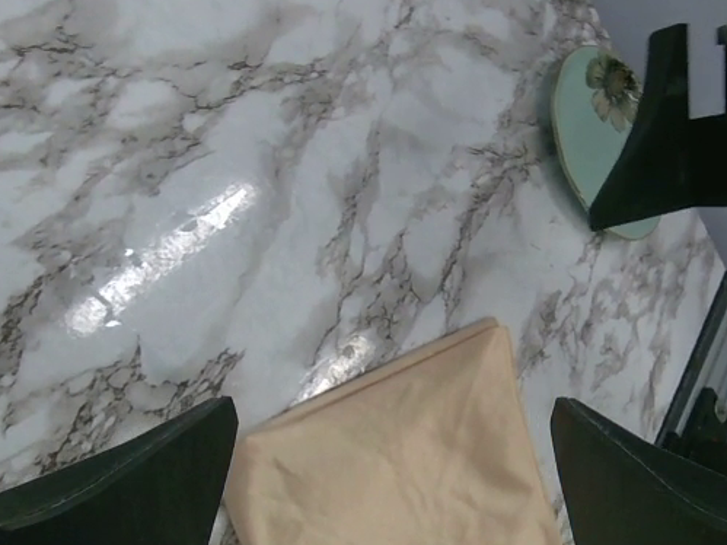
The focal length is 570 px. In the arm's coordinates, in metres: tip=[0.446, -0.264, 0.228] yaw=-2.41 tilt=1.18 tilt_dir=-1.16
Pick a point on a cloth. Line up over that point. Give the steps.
Cloth: at (392, 519)
Where the gripper would land: (173, 430)
Offset right in the image: about 0.147 m
Offset up in the image: about -0.056 m
Image right, in the arm's axes = (cos(yaw), sin(yaw)) = (cos(-2.41), sin(-2.41)) = (-0.744, -0.668)
Image up, in the arm's axes = (-sin(yaw), cos(yaw)) = (0.668, -0.744)
Move = offset right * image right + offset up * image up = 0.147 * (-0.744, -0.668) + (-0.056) * (0.668, -0.744) = (-0.147, -0.057) m
Goal = tip + move = (0.446, -0.264) + (-0.147, -0.057) = (0.299, -0.321) m
Distance to move = sqrt((-0.147)^2 + (-0.057)^2) = 0.158 m
Lined up to begin with (within 0.02 m)? 0.158 >= 0.02, so no
